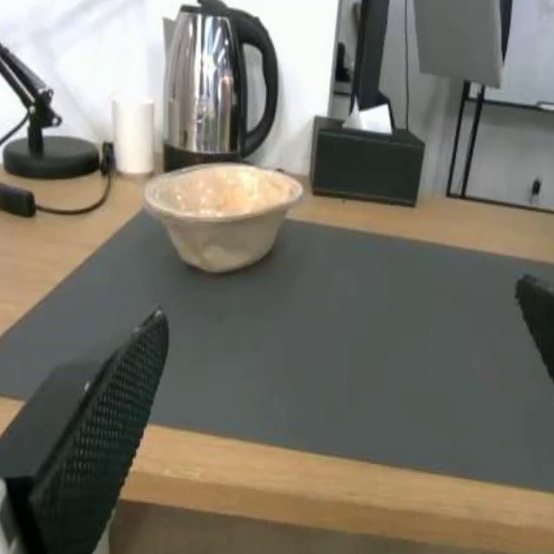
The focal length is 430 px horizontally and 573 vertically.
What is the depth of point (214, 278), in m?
0.48
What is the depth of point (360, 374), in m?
0.37
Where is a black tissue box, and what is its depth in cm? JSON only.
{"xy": [355, 164], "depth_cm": 77.3}
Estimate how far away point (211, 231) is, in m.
0.44
